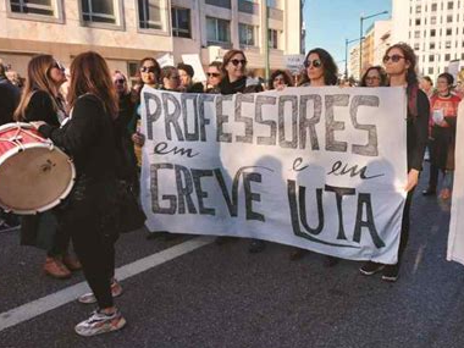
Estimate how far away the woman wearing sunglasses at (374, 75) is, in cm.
513.3
